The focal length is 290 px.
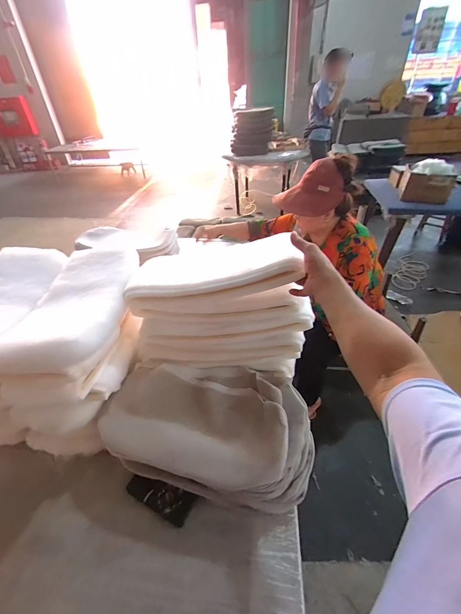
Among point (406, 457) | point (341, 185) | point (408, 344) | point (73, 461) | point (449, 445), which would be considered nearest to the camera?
point (449, 445)

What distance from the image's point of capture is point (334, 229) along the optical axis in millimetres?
1128

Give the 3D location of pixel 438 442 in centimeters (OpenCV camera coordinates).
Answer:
(19.3, 12.5, 26.4)

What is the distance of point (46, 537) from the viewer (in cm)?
59.3

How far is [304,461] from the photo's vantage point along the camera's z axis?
67.6cm

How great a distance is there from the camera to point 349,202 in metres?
1.098

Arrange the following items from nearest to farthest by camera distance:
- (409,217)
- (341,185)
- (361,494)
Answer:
(341,185)
(361,494)
(409,217)

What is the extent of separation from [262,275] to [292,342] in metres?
0.211

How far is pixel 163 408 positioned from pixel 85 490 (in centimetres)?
28.4

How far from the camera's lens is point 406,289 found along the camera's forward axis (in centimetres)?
234.3

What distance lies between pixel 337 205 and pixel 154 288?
0.773 meters

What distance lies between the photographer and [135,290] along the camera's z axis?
2.346 feet

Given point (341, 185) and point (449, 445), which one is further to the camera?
point (341, 185)

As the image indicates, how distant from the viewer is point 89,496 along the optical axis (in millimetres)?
715

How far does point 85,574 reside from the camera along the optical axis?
0.554 meters

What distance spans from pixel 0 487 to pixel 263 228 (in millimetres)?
1333

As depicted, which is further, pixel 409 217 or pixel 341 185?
pixel 409 217

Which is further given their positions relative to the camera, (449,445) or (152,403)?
(152,403)

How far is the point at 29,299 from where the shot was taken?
2.421 ft

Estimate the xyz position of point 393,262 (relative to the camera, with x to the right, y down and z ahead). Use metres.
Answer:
(1.473, -0.404, 2.576)

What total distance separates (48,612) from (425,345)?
2073mm

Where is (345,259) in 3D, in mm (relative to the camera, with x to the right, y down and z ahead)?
(440, -182, 1092)

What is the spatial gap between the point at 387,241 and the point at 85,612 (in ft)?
8.482
